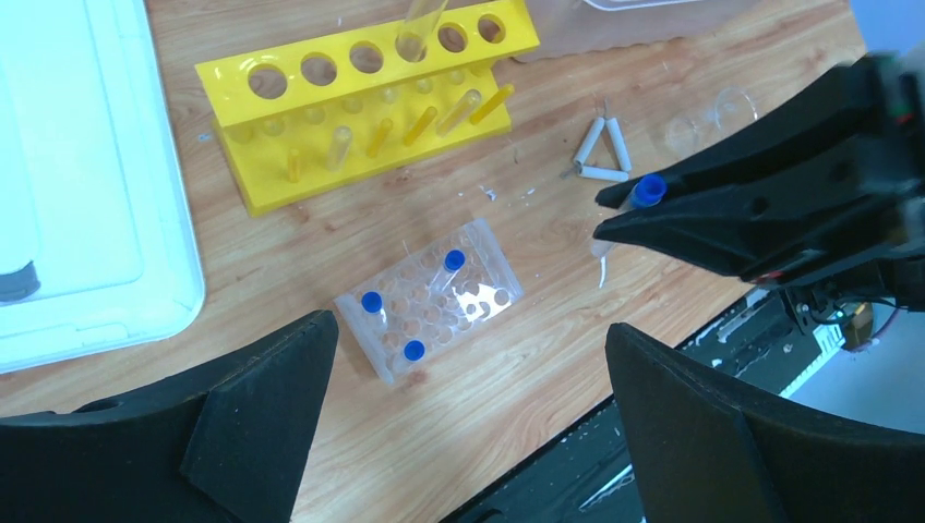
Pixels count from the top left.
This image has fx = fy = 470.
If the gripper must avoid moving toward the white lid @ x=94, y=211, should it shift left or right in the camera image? Right
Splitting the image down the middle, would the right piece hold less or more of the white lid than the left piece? Less
